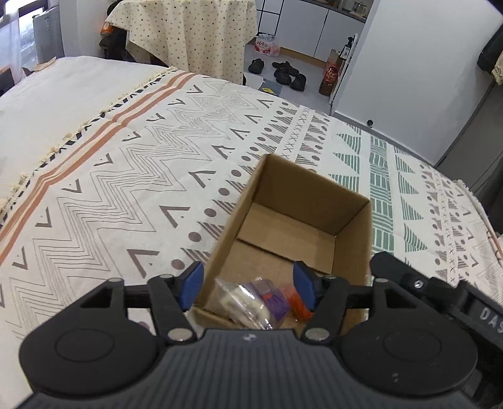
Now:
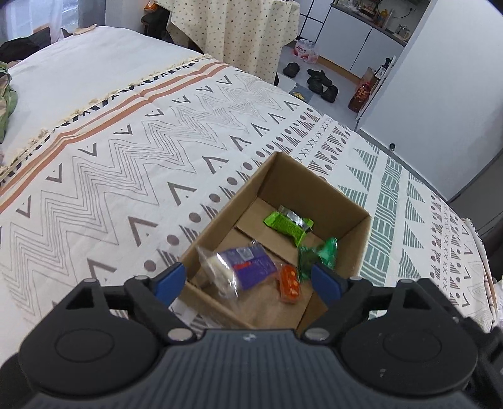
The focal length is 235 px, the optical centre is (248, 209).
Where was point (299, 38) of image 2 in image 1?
[258, 33]
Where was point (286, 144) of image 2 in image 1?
[269, 143]
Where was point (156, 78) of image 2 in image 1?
[125, 100]
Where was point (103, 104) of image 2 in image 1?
[77, 137]
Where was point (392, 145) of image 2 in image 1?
[369, 121]
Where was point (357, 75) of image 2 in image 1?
[322, 59]
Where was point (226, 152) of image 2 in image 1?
[212, 163]
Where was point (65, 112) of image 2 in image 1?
[41, 152]
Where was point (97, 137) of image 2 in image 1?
[78, 172]
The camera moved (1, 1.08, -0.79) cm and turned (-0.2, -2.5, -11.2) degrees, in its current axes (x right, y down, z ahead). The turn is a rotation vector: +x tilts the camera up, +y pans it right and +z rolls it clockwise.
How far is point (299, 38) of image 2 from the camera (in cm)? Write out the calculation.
Same point in image 1: (258, 33)
Lens distortion: too large to triangulate
Depth by eye ≈ 243.1 cm
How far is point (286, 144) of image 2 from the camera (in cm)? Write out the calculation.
Same point in image 1: (269, 143)
Lens distortion: small
Without the rotation = (269, 143) rotated by (0.2, 2.5, 11.2) degrees = (292, 148)
Disparity in x = 292 - 286 = 6 px, too small to triangulate
Depth by eye ≈ 47.8 cm
